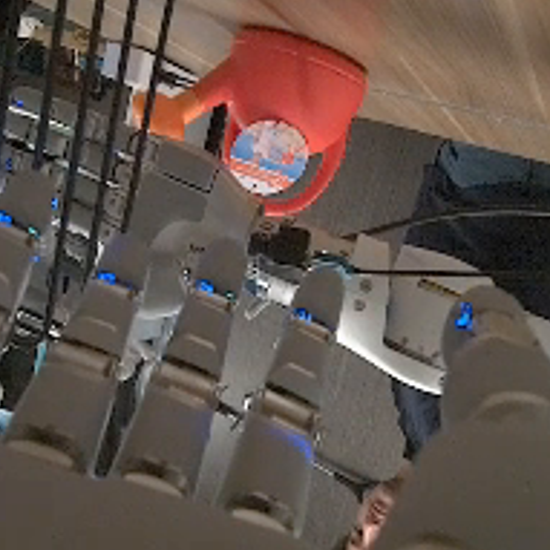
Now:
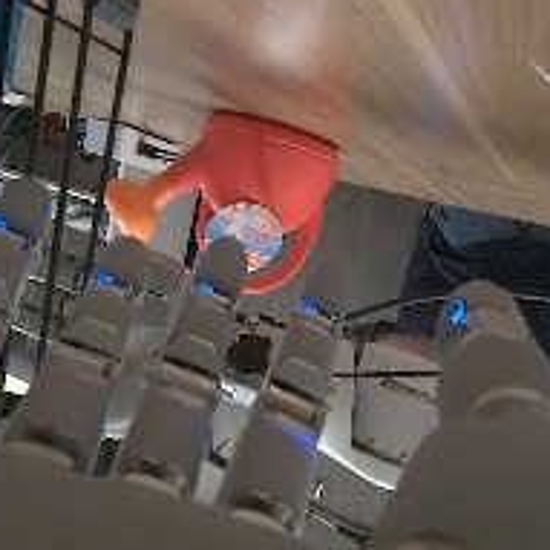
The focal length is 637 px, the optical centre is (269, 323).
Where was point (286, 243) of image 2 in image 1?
[310, 166]
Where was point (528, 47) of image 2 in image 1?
out of view
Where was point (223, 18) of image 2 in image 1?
out of view
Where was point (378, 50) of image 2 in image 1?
out of view
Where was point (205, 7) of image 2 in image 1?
out of view
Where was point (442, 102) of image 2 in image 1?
out of view
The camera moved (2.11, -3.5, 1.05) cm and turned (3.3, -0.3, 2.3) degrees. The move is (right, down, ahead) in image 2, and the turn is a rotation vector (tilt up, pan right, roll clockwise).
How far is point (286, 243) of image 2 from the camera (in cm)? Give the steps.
Match in image 1: (310, 166)
Lens distortion: small, but non-square pixels can throw off triangulation
Depth ≈ 58.9 cm
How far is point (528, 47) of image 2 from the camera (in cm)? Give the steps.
Match in image 1: out of view, so can't triangulate
Depth ≈ 24.7 cm
